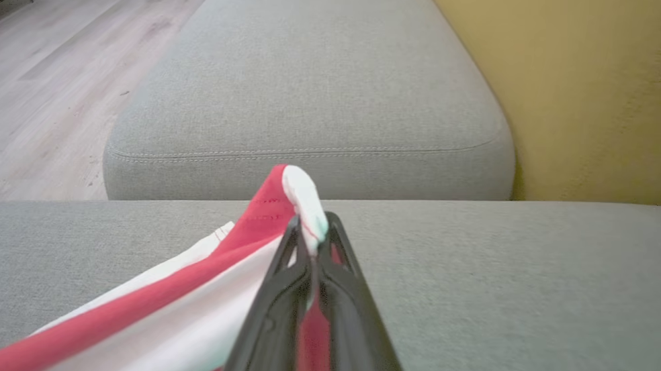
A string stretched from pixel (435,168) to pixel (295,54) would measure 265 mm.
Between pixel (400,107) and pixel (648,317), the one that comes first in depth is pixel (648,317).
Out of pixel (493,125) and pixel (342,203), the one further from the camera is pixel (493,125).
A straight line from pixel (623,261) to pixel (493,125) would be 225 mm long.
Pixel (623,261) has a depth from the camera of 245 mm.
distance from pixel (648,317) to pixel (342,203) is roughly 220 mm
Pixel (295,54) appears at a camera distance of 498 mm.
